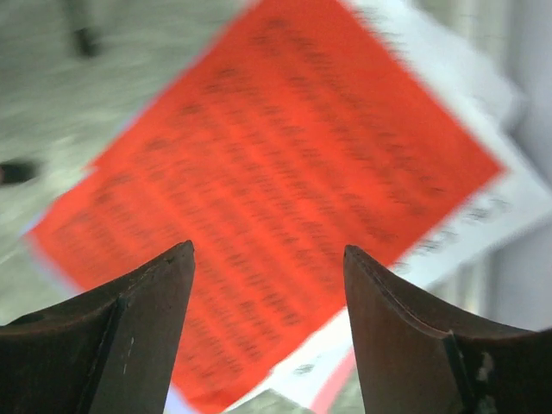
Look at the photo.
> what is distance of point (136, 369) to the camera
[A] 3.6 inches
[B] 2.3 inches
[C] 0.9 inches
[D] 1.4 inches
[A]
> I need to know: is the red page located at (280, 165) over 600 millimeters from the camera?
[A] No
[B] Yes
[A]
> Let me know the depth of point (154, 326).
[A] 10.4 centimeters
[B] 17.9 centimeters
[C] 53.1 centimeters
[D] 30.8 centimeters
[A]
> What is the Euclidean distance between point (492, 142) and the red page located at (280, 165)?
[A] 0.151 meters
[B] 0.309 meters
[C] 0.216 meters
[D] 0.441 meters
[A]
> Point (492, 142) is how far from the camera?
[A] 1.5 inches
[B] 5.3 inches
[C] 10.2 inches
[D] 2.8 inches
[C]
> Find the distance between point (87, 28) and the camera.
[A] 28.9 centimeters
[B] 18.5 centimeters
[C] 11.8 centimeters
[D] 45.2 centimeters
[A]
